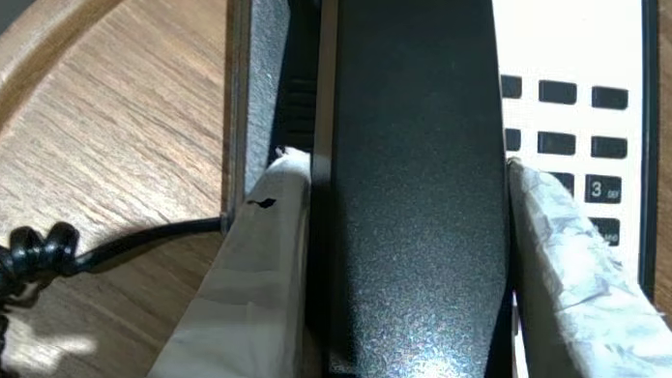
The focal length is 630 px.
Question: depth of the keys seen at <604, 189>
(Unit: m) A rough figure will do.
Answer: 0.23 meters.

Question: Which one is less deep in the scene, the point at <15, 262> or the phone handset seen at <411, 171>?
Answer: The phone handset seen at <411, 171>.

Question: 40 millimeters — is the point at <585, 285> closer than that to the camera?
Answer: No.

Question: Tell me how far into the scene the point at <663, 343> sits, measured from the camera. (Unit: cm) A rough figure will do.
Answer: 7 centimeters.

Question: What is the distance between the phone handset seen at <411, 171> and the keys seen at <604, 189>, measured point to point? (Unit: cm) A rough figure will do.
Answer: 15 centimeters.

